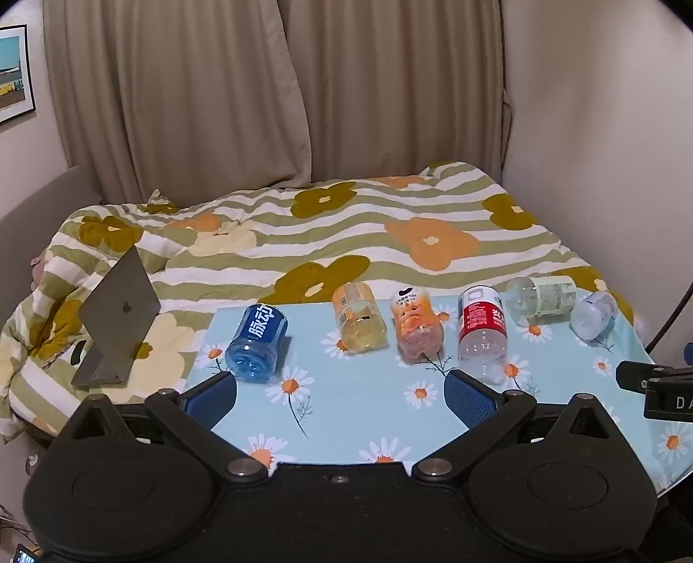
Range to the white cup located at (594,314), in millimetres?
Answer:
Its depth is about 367 millimetres.
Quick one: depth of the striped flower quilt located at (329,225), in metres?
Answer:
It's 1.057 metres away.
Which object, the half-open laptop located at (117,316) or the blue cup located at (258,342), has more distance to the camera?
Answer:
It's the half-open laptop.
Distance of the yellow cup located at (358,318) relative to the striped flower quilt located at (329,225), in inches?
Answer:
I get 28.2 inches.
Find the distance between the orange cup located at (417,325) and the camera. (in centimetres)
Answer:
Estimated at 38.1 centimetres.
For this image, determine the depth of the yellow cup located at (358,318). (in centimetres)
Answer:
Around 39.8 centimetres.
